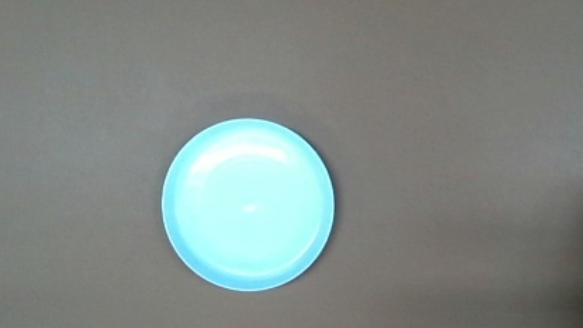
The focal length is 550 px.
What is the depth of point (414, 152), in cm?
60.6
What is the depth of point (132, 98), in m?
0.601
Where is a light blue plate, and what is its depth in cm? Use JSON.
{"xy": [248, 200], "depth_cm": 60.5}
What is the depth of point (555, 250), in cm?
61.3
